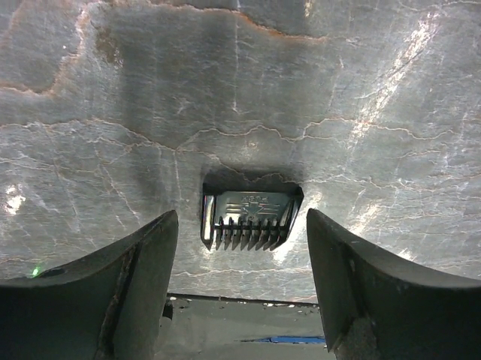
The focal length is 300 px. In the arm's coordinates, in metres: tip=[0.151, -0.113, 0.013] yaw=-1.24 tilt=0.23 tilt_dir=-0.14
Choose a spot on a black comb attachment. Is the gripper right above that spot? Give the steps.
Black comb attachment: pixel (249, 219)
Spot straight below the gripper: (241, 217)
Error right in the image ≈ 0.004 m
Error up in the image ≈ -0.001 m
Image right, in the arm's axes = (cos(yaw), sin(yaw)) = (cos(-1.24), sin(-1.24)) = (0.325, -0.946)
Image up, in the arm's axes = (-sin(yaw), cos(yaw)) = (0.946, 0.325)
Move = error right × image right + error up × image up = 0.004 × (0.325, -0.946) + (-0.001) × (0.946, 0.325) = (0.000, -0.004) m
New position = tip + move = (0.151, -0.113) + (0.000, -0.004) = (0.151, -0.117) m
Distance to move = √(0.000² + (-0.004)²) = 0.004 m
Lined up (within 0.02 m)? 0.004 < 0.02, so yes
